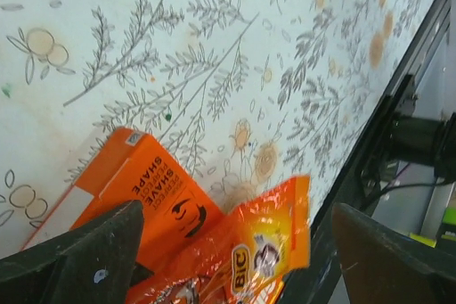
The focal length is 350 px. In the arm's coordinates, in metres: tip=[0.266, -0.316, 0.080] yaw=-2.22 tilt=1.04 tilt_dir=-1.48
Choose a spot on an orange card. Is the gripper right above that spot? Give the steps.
Orange card: pixel (141, 192)
Going straight down, the gripper lands at: (179, 191)
Gap right in the image ≈ -0.021 m
Gap up in the image ≈ 0.006 m
Image right, in the arm's axes = (cos(yaw), sin(yaw)) = (cos(-2.22), sin(-2.22)) = (-0.605, -0.797)
Image up, in the arm's axes = (-sin(yaw), cos(yaw)) = (0.797, -0.605)
Move = gap right × image right + gap up × image up = -0.021 × (-0.605, -0.797) + 0.006 × (0.797, -0.605) = (0.017, 0.013) m
Target = tip + move = (0.266, -0.316) + (0.017, 0.013) = (0.283, -0.303) m
Length of the move = √(0.017² + 0.013²) = 0.021 m
Lined up (within 0.02 m)? 0.021 ≥ 0.02, so no
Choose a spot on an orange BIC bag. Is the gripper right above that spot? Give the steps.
Orange BIC bag: pixel (230, 289)
Going straight down, the gripper lands at: (179, 191)
Gap right in the image ≈ 0.016 m
Gap up in the image ≈ -0.054 m
Image right, in the arm's axes = (cos(yaw), sin(yaw)) = (cos(-2.22), sin(-2.22)) = (-0.605, -0.797)
Image up, in the arm's axes = (-sin(yaw), cos(yaw)) = (0.797, -0.605)
Move = gap right × image right + gap up × image up = 0.016 × (-0.605, -0.797) + (-0.054) × (0.797, -0.605) = (-0.053, 0.020) m
Target = tip + move = (0.266, -0.316) + (-0.053, 0.020) = (0.213, -0.296) m
Length of the move = √((-0.053)² + 0.020²) = 0.057 m
Lined up (within 0.02 m)? 0.057 ≥ 0.02, so no
